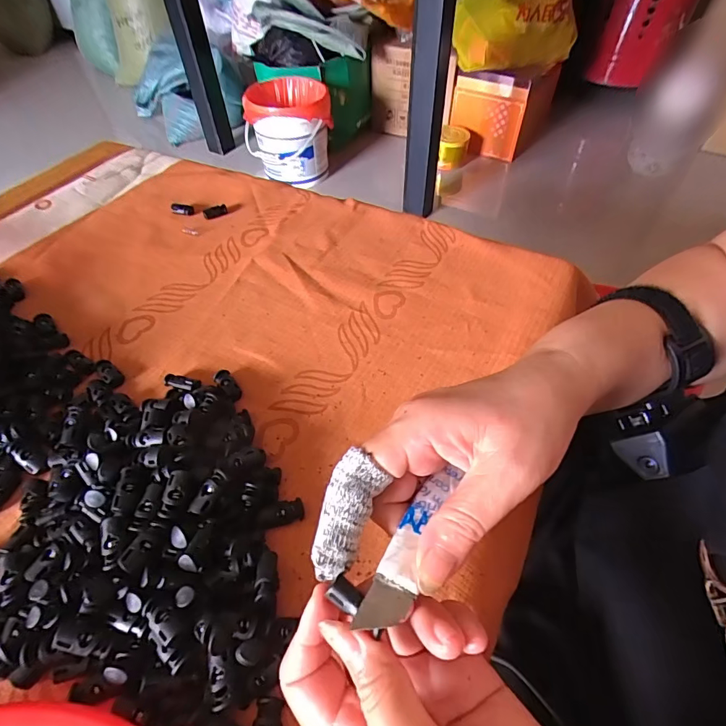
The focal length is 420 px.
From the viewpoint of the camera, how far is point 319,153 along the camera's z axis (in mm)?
1402

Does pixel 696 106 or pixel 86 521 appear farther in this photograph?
pixel 696 106

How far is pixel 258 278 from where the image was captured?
416 millimetres

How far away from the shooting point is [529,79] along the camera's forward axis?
56.59 inches

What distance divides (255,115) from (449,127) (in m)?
0.678

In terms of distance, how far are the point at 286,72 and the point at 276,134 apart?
0.212m

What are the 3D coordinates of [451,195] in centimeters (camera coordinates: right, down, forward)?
(34.1, -64.5, 163.1)

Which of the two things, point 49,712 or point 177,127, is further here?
point 177,127

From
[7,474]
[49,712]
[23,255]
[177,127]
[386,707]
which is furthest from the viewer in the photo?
[177,127]

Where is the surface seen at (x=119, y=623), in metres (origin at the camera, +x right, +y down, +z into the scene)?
(-0.125, 0.133, 0.218)

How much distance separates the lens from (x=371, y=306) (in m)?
0.389

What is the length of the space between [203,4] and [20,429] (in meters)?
1.954

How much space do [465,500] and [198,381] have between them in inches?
9.24

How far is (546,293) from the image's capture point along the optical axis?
0.392 m

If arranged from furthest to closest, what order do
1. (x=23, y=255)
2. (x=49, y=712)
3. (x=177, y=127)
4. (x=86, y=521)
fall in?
(x=177, y=127)
(x=23, y=255)
(x=86, y=521)
(x=49, y=712)

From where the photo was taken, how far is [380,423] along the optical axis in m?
0.310

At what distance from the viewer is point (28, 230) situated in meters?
0.483

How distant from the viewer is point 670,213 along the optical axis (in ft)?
4.917

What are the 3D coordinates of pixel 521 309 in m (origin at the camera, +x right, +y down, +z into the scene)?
(0.142, -0.048, 0.380)

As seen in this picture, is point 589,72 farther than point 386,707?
Yes

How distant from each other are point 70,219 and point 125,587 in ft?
1.477

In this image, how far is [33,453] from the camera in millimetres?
290

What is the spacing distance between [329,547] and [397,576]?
1.18 inches
